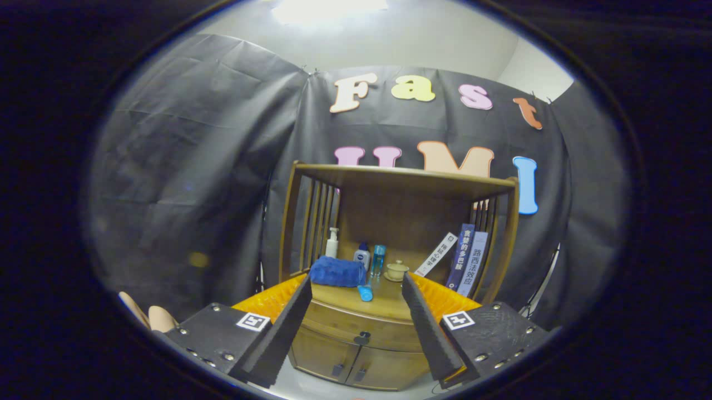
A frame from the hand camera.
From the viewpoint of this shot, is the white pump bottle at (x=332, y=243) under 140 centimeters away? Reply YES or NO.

YES

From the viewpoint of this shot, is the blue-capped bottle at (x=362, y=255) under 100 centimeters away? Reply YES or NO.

YES

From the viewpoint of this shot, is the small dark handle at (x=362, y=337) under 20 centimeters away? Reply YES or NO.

NO

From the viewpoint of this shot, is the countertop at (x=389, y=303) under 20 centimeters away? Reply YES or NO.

NO

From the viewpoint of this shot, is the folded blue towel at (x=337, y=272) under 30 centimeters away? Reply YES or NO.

NO

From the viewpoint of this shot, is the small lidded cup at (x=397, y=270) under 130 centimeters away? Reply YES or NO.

YES

